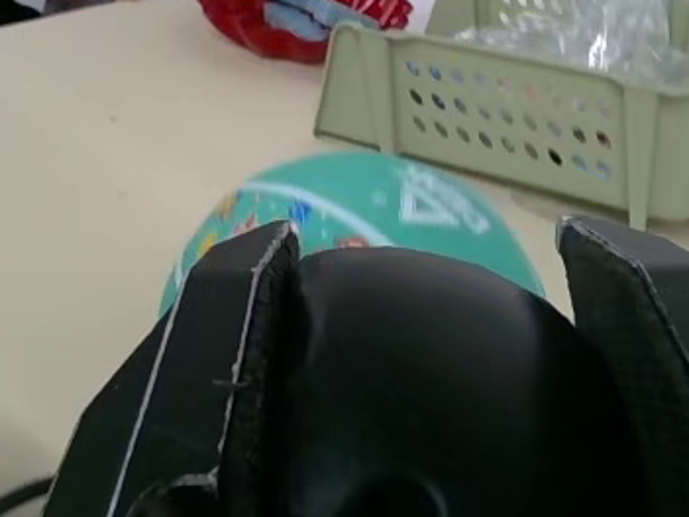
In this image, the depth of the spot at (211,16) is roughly 779 mm.
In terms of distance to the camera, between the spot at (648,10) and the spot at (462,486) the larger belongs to the spot at (648,10).
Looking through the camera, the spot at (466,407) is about 70 mm away.
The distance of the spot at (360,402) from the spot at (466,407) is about 9 mm.
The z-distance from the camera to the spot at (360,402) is 70 mm.
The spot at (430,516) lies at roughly 64 mm from the camera.
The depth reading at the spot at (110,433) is 62 mm.
